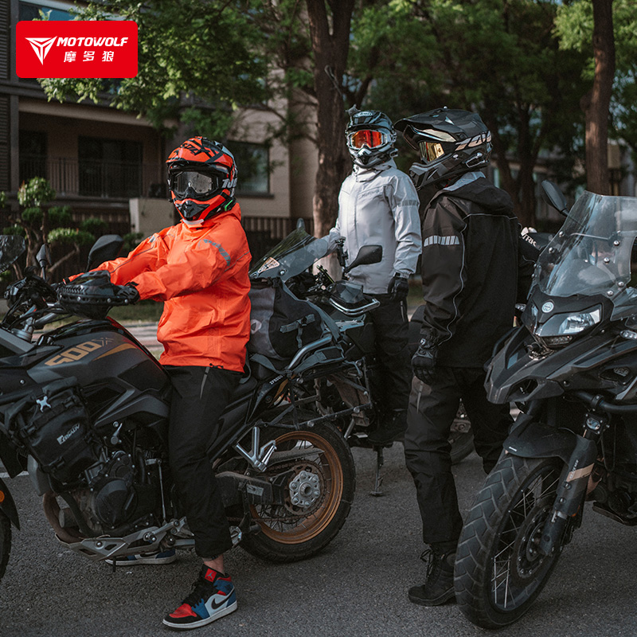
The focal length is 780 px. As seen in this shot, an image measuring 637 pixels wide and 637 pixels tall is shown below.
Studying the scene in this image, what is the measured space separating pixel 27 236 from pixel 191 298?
39.4ft

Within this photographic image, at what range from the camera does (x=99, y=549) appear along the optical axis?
310 centimetres

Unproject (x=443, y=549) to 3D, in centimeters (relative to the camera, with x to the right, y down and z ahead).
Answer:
(55, 101, 343)

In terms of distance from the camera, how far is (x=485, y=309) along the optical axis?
3.46 meters

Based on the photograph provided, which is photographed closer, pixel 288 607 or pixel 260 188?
pixel 288 607

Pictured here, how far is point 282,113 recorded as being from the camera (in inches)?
1051

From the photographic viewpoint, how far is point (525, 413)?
3.19 meters

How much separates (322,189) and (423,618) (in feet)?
29.4

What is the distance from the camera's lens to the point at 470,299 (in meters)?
3.46

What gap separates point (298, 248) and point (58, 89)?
1022 cm

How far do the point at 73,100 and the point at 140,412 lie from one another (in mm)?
20155

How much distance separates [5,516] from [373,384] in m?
2.55

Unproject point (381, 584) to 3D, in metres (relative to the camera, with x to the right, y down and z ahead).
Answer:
(0.29, 1.22, 3.59)

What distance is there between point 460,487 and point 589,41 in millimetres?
14870

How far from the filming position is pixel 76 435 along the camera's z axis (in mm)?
2941

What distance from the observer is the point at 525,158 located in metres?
24.0

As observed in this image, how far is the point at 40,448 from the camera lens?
9.41ft

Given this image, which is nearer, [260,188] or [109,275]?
[109,275]

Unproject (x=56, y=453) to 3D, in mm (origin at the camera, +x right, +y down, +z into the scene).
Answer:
(-966, 498, 2893)

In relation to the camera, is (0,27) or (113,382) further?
(0,27)

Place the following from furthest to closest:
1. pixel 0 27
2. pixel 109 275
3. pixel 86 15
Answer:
pixel 0 27 > pixel 86 15 > pixel 109 275

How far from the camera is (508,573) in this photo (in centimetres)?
308

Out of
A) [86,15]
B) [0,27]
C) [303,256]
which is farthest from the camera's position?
[0,27]
